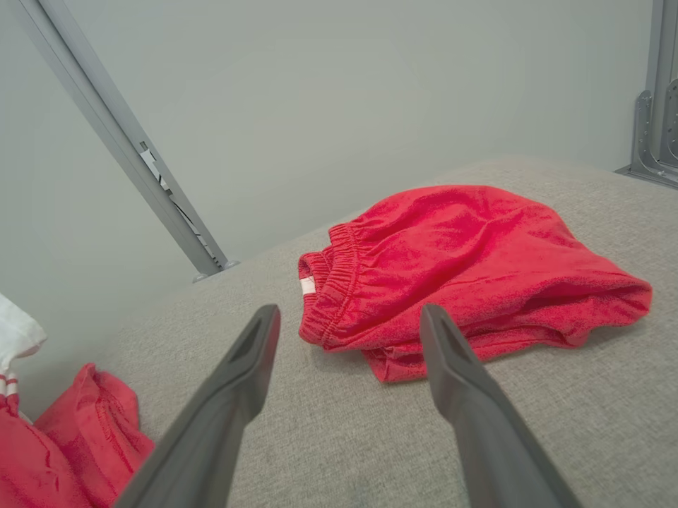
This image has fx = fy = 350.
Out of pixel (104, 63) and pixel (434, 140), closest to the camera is pixel (104, 63).
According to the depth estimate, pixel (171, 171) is 61.9 cm from the camera.
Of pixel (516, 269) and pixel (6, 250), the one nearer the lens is pixel (516, 269).
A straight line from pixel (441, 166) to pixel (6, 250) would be 81.9 cm long.
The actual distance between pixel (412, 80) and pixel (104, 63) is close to 48.6 cm.
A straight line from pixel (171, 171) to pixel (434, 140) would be 48.1 cm long.
